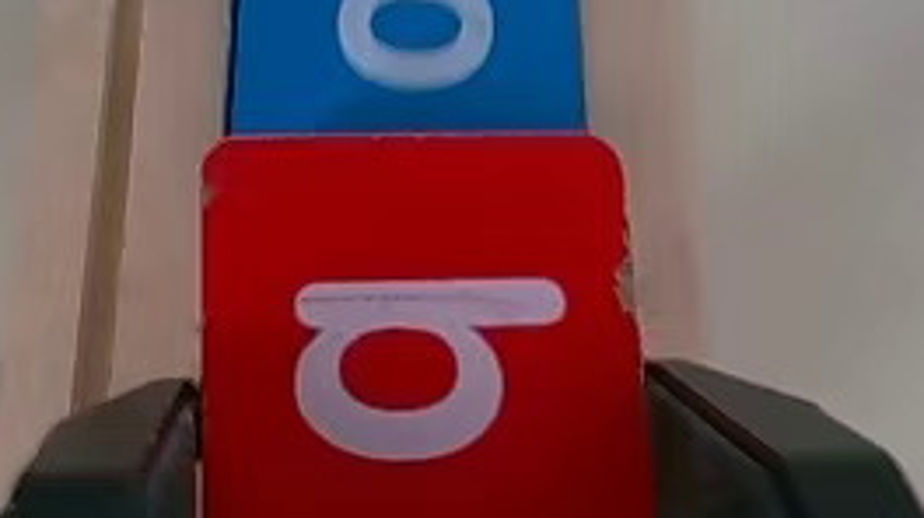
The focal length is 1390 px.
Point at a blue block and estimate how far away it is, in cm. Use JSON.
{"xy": [397, 15], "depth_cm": 11.9}
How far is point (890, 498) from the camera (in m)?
0.072
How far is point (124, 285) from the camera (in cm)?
11.9
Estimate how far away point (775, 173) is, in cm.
13.0
